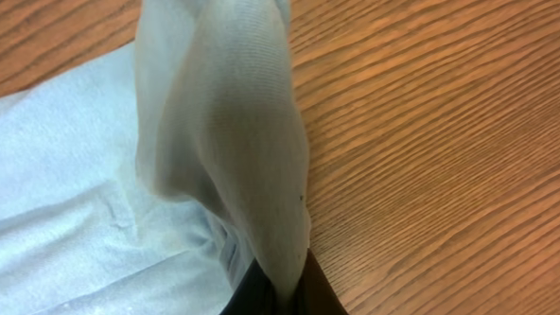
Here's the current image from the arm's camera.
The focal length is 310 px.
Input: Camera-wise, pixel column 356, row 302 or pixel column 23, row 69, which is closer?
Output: pixel column 23, row 69
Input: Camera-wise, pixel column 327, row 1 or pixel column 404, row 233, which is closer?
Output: pixel column 327, row 1
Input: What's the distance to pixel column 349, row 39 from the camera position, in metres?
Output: 0.201
